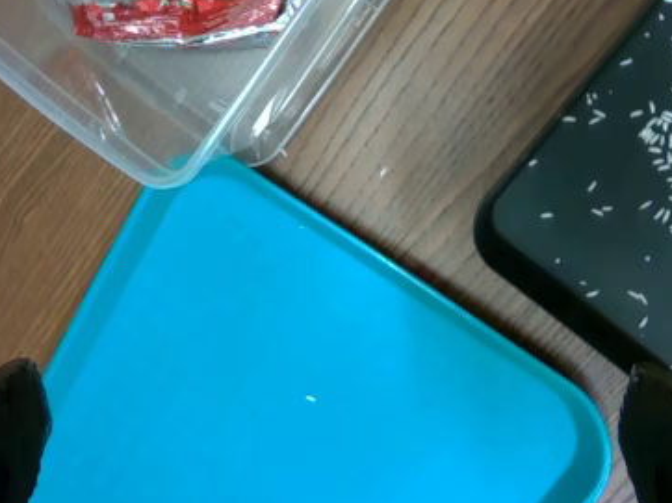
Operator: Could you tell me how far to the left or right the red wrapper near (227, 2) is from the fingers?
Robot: Left by 2.3in.
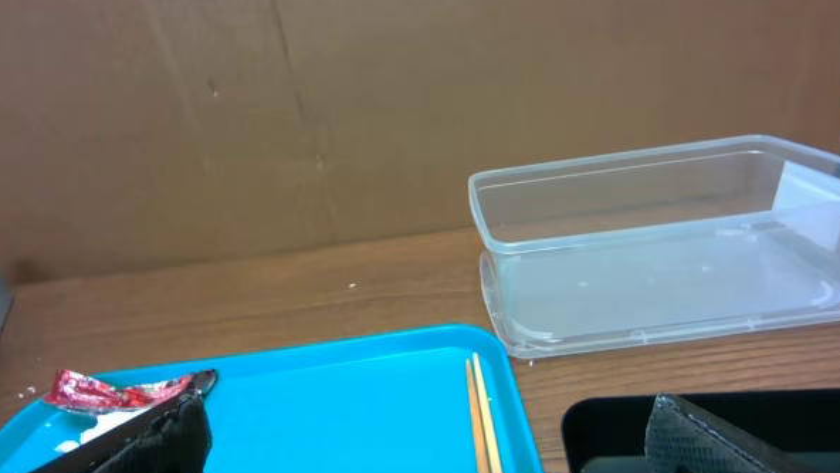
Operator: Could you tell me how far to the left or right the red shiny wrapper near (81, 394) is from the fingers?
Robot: Left by 11.0in.
